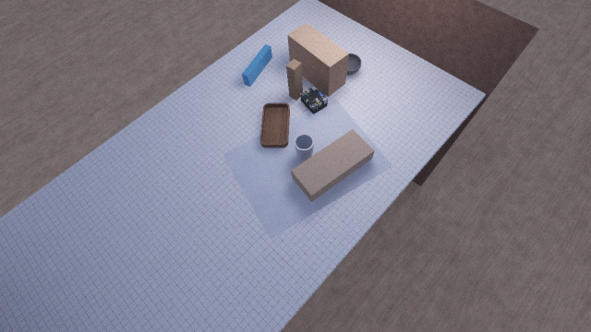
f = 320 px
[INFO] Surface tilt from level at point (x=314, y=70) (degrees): 90
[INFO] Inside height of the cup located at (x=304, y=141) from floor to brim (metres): 0.07
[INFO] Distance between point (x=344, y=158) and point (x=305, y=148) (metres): 0.15
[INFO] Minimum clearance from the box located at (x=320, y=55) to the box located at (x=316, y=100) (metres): 0.02
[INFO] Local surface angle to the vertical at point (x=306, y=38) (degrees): 90
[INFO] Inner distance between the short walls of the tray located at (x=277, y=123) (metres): 0.17
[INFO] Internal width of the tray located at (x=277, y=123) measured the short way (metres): 0.09
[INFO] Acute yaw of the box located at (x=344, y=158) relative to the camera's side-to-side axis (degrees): 36
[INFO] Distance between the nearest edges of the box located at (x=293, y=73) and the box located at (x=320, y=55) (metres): 0.06
